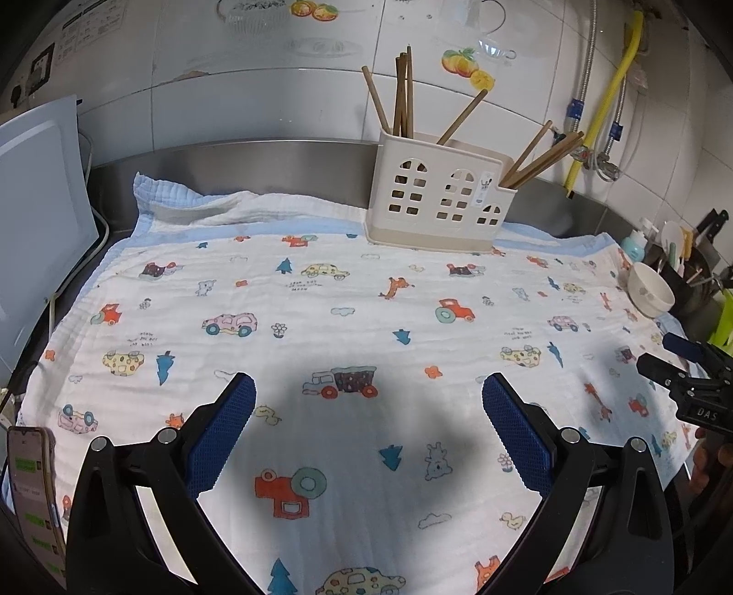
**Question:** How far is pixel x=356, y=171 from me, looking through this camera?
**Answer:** Around 14.6 inches

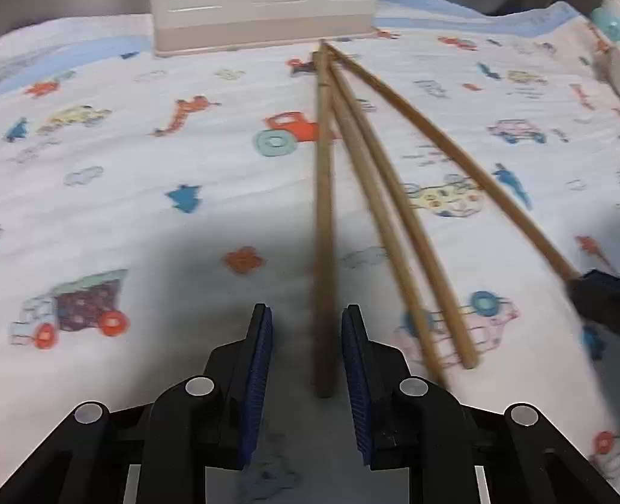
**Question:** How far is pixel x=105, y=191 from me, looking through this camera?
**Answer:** Around 6.1 inches

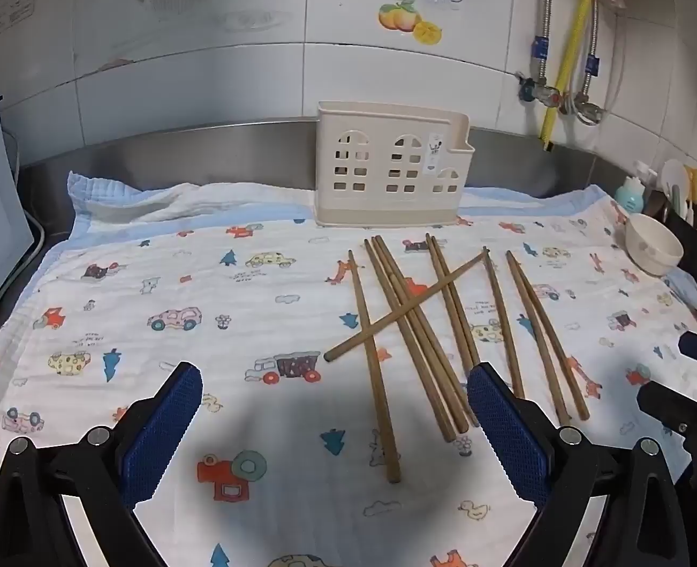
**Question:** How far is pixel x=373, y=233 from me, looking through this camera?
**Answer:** Around 15.4 inches

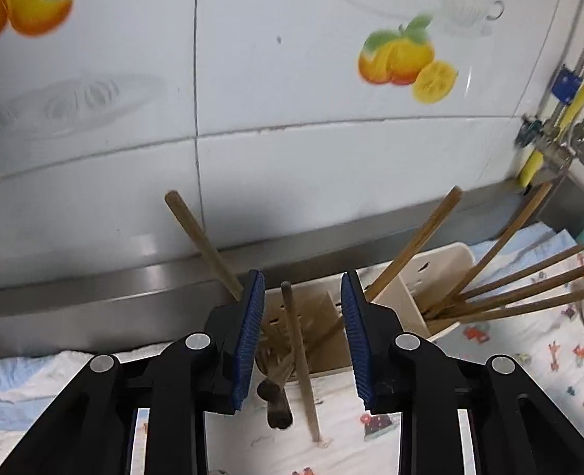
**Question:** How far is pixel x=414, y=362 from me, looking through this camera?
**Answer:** Around 2.9 inches

